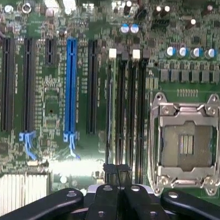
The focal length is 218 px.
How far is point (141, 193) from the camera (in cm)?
9.7
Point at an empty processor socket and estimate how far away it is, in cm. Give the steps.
Pixel: (184, 145)
Edge pixels: (187, 187), (189, 103)
Size in pixels = sqrt((189 - 187)^2 + (187 - 103)^2) = 84 px
Actual size ≈ 8.5 cm
Depth = focal length * actual size / size in pixels = 218 * 8.5 / 84 = 22.1 cm
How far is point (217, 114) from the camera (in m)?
0.217
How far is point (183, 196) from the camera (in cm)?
9.3
